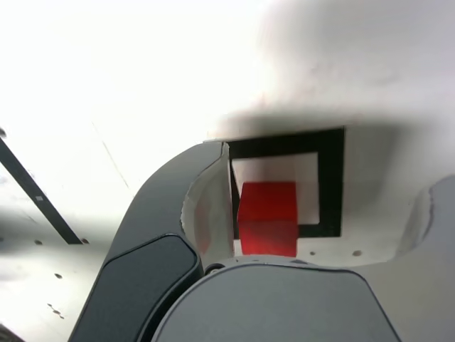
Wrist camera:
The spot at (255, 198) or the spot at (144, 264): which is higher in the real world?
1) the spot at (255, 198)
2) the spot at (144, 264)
2) the spot at (144, 264)

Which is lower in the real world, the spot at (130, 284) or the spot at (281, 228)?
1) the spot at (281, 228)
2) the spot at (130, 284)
1) the spot at (281, 228)

